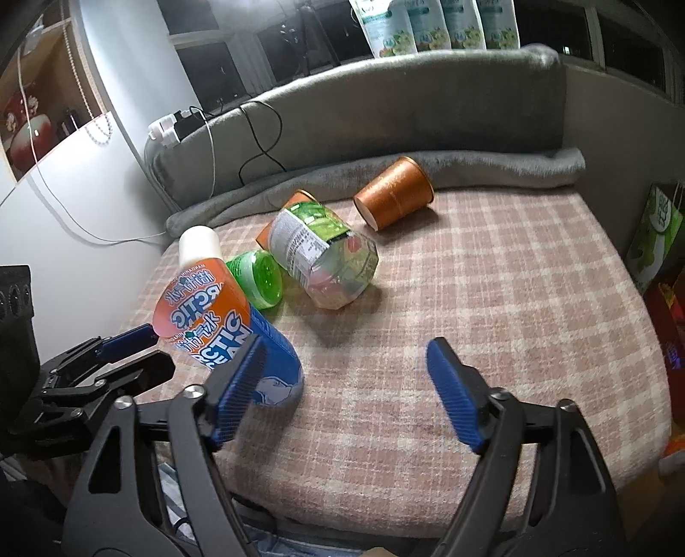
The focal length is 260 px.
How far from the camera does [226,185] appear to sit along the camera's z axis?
1.631ft

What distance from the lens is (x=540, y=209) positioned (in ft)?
0.89

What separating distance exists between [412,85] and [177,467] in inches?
16.77

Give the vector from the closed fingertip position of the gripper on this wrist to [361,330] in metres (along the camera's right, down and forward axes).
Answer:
(0.015, 0.019, 0.114)

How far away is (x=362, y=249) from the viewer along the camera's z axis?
24.4 centimetres

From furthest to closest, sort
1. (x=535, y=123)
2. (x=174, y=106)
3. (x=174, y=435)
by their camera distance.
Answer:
(x=174, y=106), (x=535, y=123), (x=174, y=435)

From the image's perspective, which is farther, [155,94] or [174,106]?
[174,106]

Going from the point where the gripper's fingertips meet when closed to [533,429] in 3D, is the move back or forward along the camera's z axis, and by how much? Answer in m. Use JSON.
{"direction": "back", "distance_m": 0.075}

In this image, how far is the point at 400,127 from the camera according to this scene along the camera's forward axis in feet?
1.16

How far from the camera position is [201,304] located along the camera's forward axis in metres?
0.14

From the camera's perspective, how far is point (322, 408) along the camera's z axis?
0.20 m

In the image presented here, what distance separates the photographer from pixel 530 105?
0.26 metres

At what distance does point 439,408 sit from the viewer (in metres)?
0.17

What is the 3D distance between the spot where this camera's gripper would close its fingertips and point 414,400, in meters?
0.10

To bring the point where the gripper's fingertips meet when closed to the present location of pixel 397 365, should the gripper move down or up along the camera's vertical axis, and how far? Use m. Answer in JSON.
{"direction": "down", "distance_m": 0.042}

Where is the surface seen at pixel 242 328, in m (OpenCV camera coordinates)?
(-0.065, 0.037, 0.159)

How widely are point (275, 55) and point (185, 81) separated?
53.0 centimetres

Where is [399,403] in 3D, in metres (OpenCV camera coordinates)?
(0.042, 0.102, 0.183)

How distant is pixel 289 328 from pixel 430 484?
0.20 metres

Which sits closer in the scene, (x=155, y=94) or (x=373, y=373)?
(x=373, y=373)

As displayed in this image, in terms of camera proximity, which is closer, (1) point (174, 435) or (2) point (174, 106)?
(1) point (174, 435)

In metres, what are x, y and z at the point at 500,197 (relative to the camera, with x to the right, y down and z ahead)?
(0.218, -0.102, 0.312)

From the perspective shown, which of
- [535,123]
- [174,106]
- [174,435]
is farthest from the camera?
[174,106]

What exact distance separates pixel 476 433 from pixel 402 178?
28.8cm

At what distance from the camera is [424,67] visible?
0.27 metres

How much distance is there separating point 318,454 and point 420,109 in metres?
0.43

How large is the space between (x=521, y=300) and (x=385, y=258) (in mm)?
157
